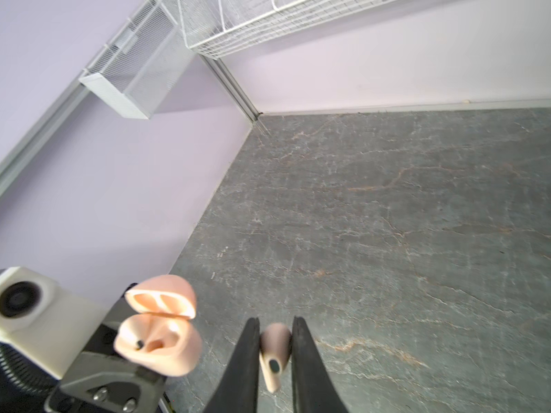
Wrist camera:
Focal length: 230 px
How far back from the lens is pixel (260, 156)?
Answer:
67.3 cm.
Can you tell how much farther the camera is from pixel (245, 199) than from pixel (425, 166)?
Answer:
20.8 cm.
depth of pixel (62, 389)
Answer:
15.2 cm.
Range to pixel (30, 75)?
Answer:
43.0 cm.
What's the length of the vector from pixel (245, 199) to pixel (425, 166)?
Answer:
40.9 cm.
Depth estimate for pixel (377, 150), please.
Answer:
48.0 cm.
